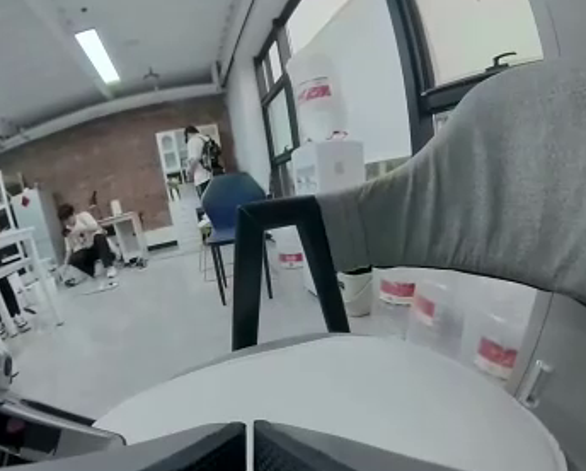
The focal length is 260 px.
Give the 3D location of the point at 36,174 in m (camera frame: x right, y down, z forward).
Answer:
(-4.335, -1.338, 3.239)

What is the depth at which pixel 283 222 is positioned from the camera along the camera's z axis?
352 millimetres

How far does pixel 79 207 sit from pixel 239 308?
4887 millimetres

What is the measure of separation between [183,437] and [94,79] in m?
4.502

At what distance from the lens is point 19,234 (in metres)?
1.180

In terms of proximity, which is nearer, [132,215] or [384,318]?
[384,318]

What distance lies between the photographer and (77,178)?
11.659 feet

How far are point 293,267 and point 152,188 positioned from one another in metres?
3.502

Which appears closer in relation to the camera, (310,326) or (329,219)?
(329,219)

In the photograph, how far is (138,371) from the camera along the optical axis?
957mm

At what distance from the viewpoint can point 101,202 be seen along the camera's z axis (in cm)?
375.1

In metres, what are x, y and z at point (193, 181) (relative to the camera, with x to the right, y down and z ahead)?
(-1.497, -0.869, 3.806)

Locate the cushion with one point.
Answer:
(380, 403)

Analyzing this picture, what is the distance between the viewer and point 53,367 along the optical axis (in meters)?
0.958

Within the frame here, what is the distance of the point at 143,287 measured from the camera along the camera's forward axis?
2.175 metres

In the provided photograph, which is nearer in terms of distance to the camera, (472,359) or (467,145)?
(467,145)

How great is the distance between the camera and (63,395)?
758 millimetres

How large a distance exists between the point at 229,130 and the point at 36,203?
11.173 feet
